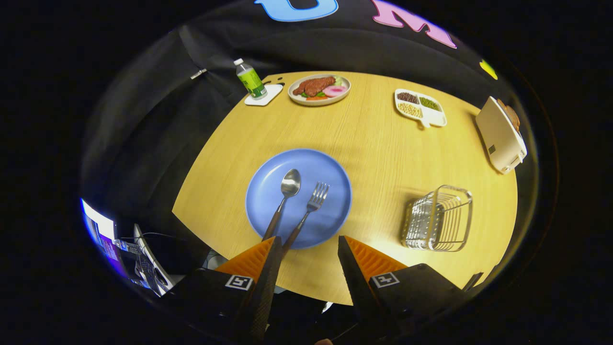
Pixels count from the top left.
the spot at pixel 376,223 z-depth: 9.9 in
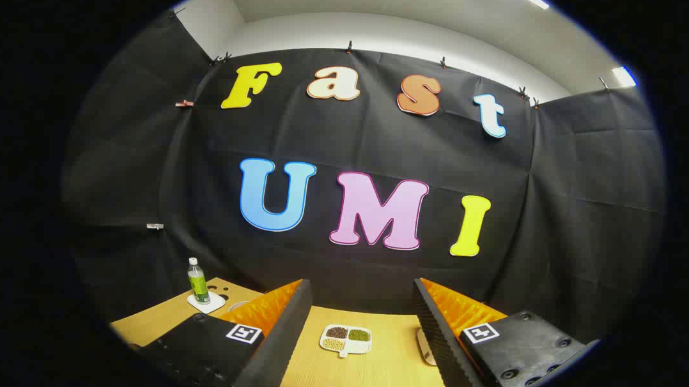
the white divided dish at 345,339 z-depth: 19.6 in
